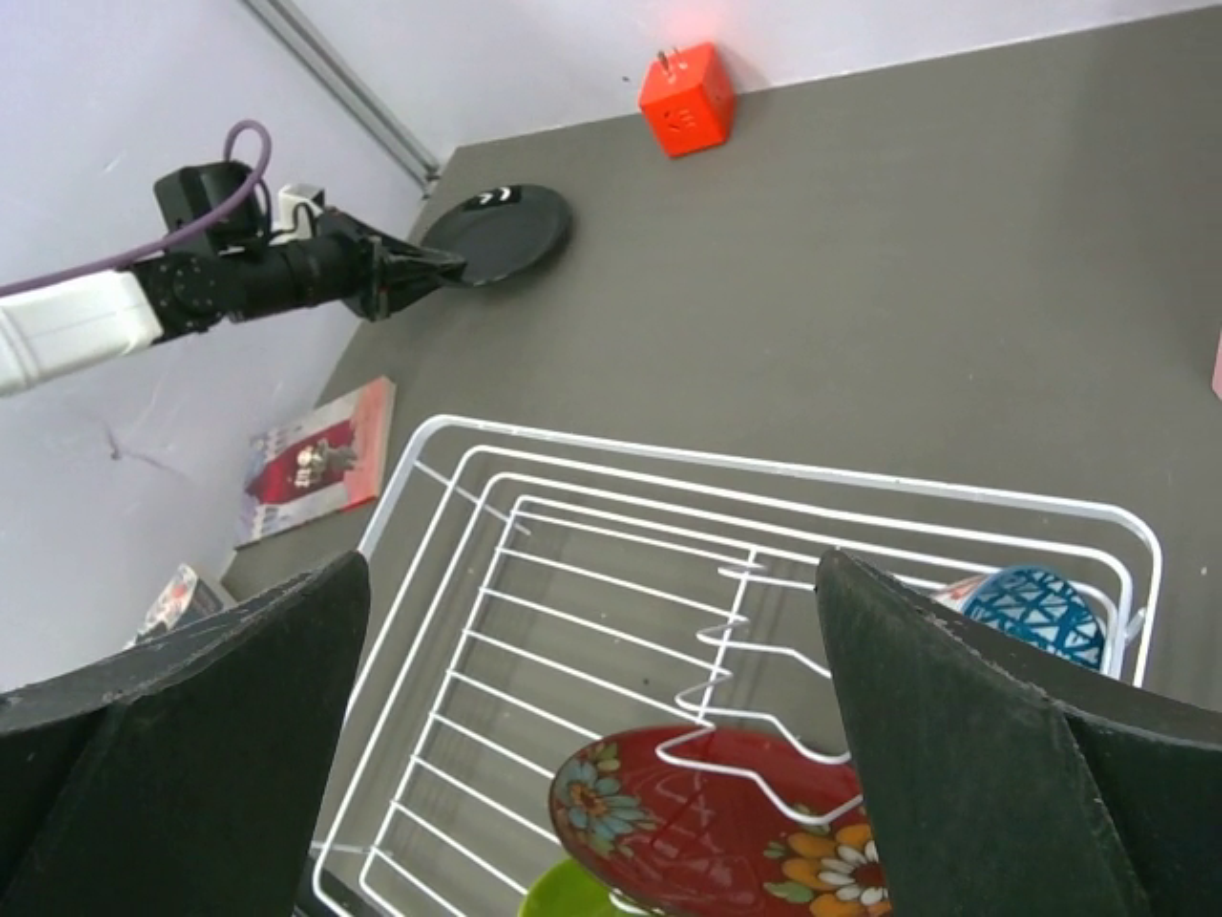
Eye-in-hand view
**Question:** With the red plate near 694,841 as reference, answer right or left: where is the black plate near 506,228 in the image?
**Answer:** Left.

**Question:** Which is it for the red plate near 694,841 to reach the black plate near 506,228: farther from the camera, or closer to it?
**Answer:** Farther.

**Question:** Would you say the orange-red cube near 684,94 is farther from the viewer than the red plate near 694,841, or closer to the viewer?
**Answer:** Farther.

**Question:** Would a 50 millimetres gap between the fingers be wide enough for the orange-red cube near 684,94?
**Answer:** No.

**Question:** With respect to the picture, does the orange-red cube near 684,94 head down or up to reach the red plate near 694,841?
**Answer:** Down.

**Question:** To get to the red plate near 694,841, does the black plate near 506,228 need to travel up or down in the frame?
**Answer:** Down.

